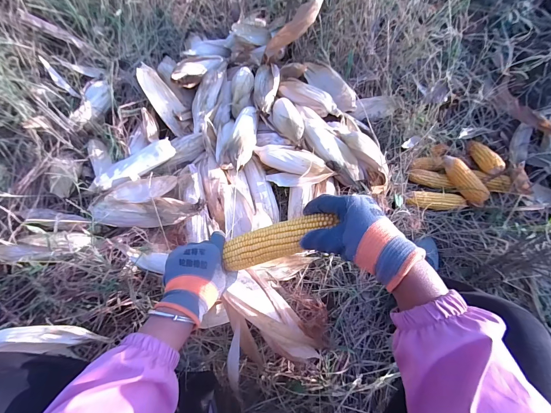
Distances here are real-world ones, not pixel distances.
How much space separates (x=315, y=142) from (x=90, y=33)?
784 millimetres

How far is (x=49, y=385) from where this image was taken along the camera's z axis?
31.7cm

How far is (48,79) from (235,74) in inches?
22.27

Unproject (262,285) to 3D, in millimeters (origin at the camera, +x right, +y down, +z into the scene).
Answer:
(-22, 135, 484)

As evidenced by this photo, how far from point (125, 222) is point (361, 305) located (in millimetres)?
606

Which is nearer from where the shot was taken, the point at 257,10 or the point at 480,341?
the point at 480,341

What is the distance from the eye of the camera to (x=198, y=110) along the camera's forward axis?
2.698ft

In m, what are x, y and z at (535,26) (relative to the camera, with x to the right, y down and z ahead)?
(0.908, -0.629, 0.995)

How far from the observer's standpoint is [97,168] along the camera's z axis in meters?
0.80

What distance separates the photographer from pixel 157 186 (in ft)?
2.21

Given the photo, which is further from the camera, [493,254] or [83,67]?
[83,67]

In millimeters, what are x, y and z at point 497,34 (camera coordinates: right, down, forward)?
(825, -638, 1059)

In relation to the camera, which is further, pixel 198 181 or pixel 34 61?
pixel 34 61

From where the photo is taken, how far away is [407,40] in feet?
2.77

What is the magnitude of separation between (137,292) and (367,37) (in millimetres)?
933

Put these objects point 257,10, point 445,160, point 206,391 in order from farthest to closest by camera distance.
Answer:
point 257,10, point 445,160, point 206,391

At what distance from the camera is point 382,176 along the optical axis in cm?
75.7

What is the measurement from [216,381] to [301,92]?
0.77 meters

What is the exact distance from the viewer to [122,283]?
2.037 feet

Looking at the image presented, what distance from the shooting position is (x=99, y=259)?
649 millimetres

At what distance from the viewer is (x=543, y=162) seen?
792 millimetres

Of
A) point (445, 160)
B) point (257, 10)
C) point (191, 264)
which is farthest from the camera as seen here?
point (257, 10)

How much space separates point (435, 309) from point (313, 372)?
41.7cm
